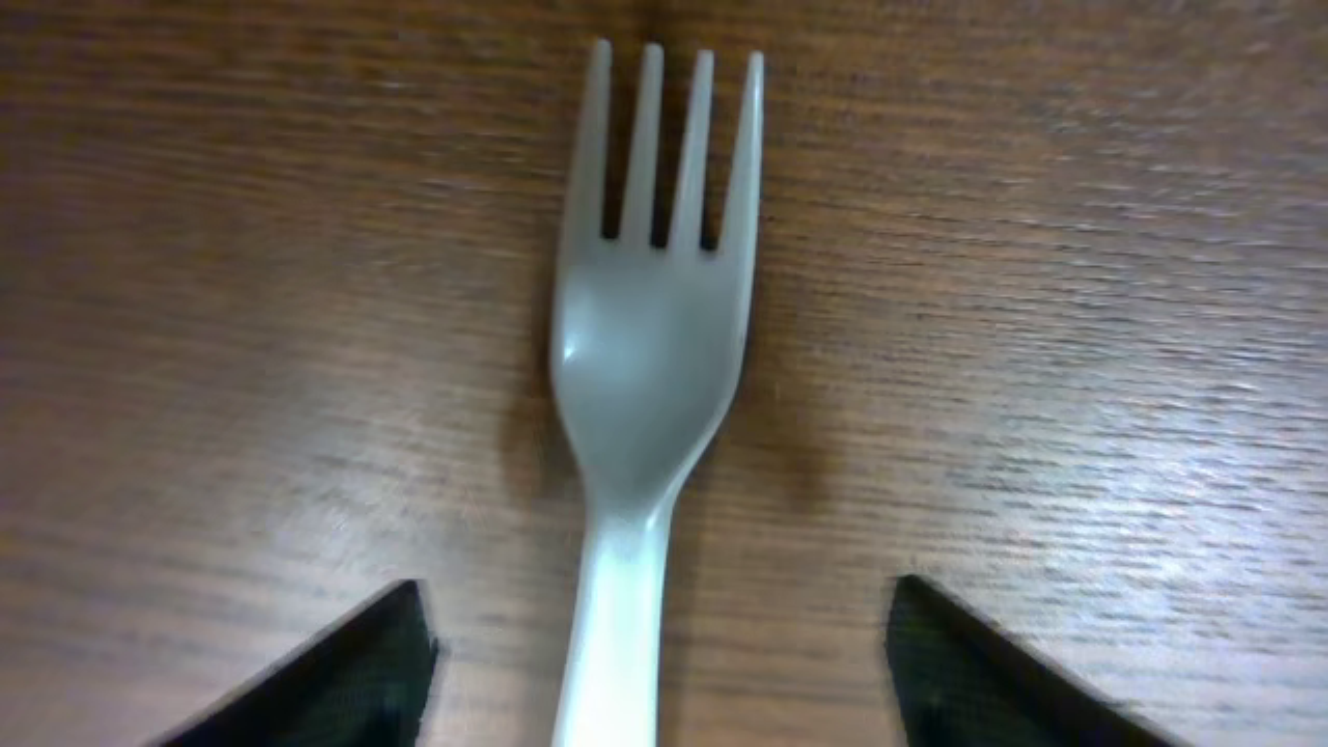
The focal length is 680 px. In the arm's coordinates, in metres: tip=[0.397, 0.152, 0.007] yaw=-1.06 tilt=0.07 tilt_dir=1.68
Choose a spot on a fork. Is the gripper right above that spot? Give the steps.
Fork: pixel (652, 303)
Spot straight below the gripper: (664, 576)
Gap right in the image: about -0.002 m
Gap up in the image: about 0.044 m
Image right, in the arm's axes = (cos(yaw), sin(yaw)) = (cos(-1.06), sin(-1.06)) = (0.489, -0.872)
Image up, in the arm's axes = (-sin(yaw), cos(yaw)) = (0.872, 0.489)
Move = gap right * image right + gap up * image up = -0.002 * (0.489, -0.872) + 0.044 * (0.872, 0.489) = (0.037, 0.023) m
New position = tip + move = (0.397, 0.152) + (0.037, 0.023) = (0.434, 0.175) m
Length of the move = sqrt(0.037^2 + 0.023^2) = 0.044 m
Lined up (within 0.02 m)? 0.044 >= 0.02, so no
